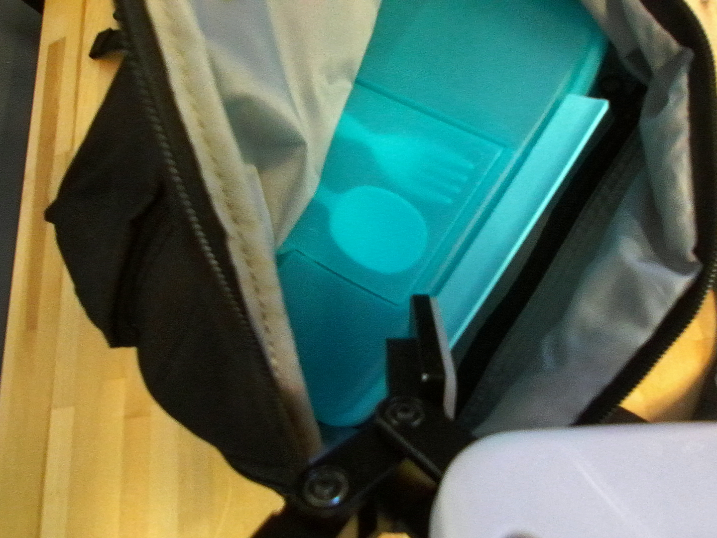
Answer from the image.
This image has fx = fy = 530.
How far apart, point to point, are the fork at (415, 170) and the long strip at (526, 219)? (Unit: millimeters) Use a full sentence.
A string stretched from the fork at (415, 170) to the long strip at (526, 219) would measure 53 millimetres.
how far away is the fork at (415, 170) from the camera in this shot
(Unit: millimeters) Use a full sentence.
The distance from the camera to the fork at (415, 170) is 231 millimetres.
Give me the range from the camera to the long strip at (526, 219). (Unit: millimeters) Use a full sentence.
The estimated depth of the long strip at (526, 219) from the camera is 207 millimetres.
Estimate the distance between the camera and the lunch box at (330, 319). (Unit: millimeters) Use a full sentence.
Along the camera's viewing axis, the lunch box at (330, 319) is 230 millimetres out.
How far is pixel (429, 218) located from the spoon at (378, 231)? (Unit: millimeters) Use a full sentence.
Taking depth into account, pixel (429, 218) and the spoon at (378, 231) are 23 millimetres apart.
